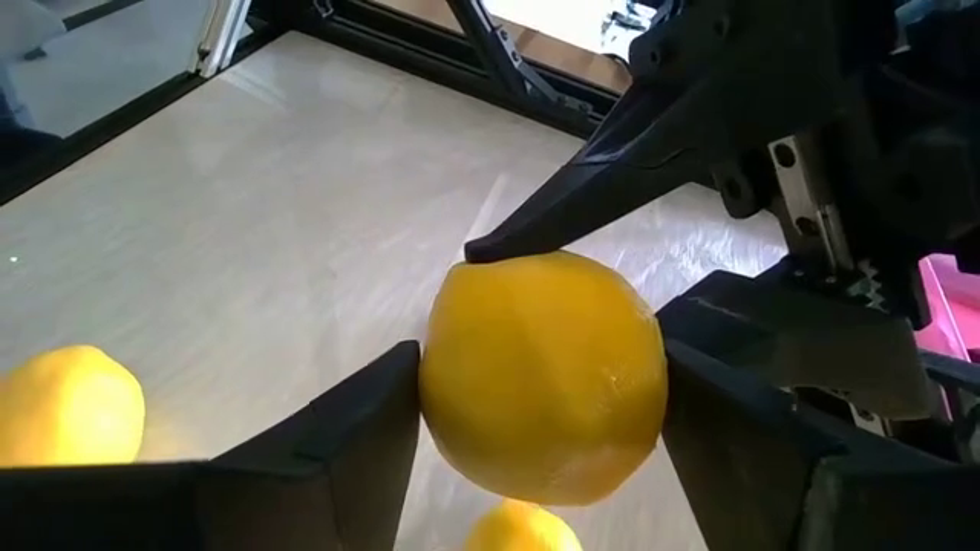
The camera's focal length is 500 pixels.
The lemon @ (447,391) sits 4 inches from the camera.
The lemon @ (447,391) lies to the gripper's left.
